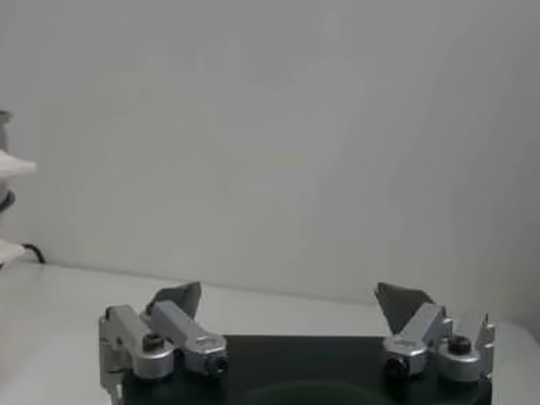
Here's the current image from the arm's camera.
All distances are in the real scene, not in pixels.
Next, the distance between the spot at column 354, row 350 and the spot at column 136, row 172. -> Approximately 50.6 cm.
From this vantage point, how far off is the spot at column 515, row 140? -> Approximately 53.8 cm.
Range to the spot at column 136, row 172? -> Approximately 61.4 cm.
If I'm looking through this camera, how far away is the spot at column 330, row 199? -> Approximately 58.3 cm.
Which has the larger distance to the camera, the spot at column 354, row 350 or the spot at column 243, row 316? -> The spot at column 243, row 316.
Checking: how far is the spot at column 178, row 243 from my camera right now? -> Approximately 62.5 cm.
